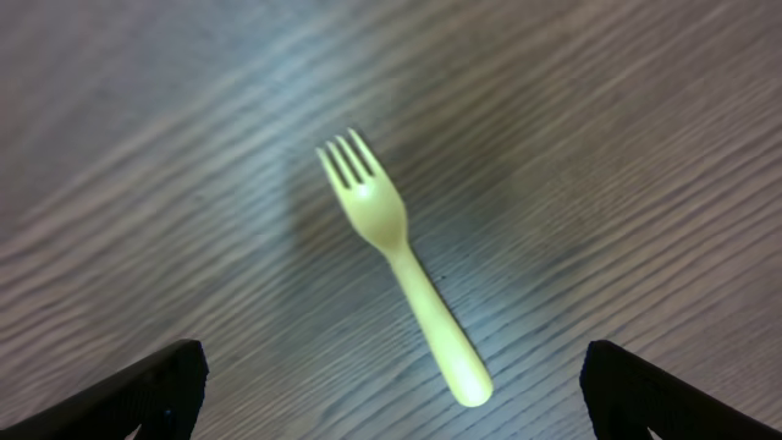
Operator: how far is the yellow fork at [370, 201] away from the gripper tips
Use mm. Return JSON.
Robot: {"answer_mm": 97}
